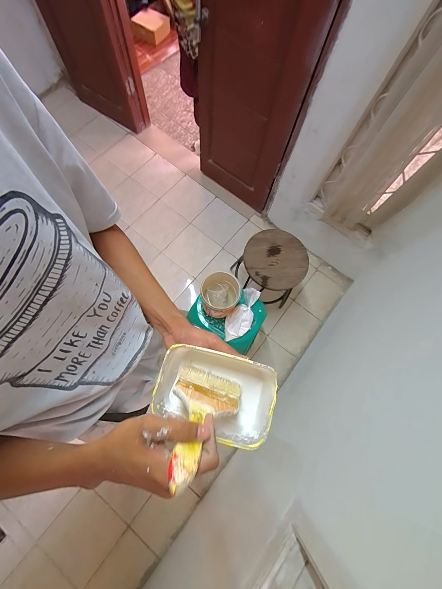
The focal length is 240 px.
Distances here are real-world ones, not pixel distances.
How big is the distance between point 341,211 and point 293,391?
102.8 cm

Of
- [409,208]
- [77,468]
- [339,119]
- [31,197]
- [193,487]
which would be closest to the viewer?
[31,197]

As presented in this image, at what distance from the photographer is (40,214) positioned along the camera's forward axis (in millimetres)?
239

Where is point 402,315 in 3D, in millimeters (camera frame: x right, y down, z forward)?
(1025, 120, 1375)

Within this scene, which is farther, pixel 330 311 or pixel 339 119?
pixel 330 311

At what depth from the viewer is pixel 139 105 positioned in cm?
184.9

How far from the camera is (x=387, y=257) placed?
129.5 centimetres

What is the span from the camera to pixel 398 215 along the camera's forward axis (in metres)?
1.14

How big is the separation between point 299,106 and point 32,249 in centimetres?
127.7

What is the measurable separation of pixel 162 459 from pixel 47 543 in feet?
5.30

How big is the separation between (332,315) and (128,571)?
5.571 feet

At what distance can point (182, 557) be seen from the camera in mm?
1297

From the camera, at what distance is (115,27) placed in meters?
1.44

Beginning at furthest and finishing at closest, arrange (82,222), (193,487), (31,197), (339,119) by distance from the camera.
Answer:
(193,487), (339,119), (82,222), (31,197)

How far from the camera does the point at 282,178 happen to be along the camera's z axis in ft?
4.52

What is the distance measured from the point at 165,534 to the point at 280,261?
4.887 ft

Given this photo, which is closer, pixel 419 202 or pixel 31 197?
pixel 31 197

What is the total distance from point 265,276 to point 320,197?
0.57 m

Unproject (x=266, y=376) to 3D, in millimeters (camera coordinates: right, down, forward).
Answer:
(74, 134, 397)

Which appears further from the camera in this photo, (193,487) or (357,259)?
(357,259)

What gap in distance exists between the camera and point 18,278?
228 millimetres

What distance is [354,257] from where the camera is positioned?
4.754 feet

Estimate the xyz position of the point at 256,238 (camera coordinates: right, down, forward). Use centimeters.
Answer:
(17.3, -27.6, 118.9)
